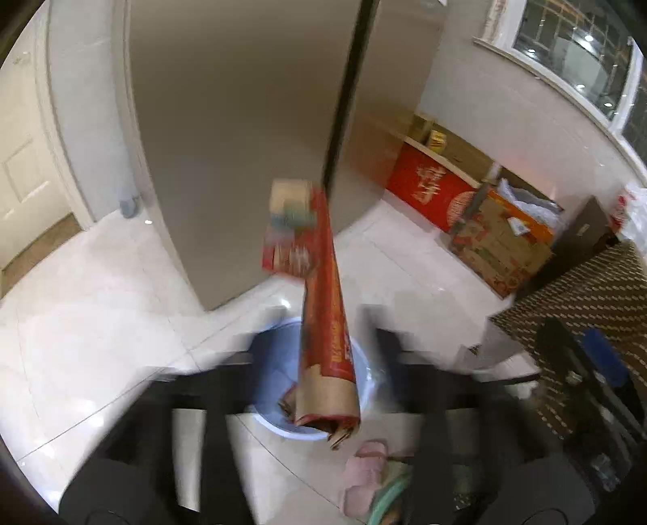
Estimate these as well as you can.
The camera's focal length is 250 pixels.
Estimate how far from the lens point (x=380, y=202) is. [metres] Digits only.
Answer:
1.176
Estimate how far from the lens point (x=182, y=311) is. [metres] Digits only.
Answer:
0.677
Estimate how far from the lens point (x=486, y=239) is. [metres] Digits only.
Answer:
0.910
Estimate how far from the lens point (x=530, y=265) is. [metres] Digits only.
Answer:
0.786
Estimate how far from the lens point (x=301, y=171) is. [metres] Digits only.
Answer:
0.576
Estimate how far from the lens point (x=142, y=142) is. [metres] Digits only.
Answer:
0.250
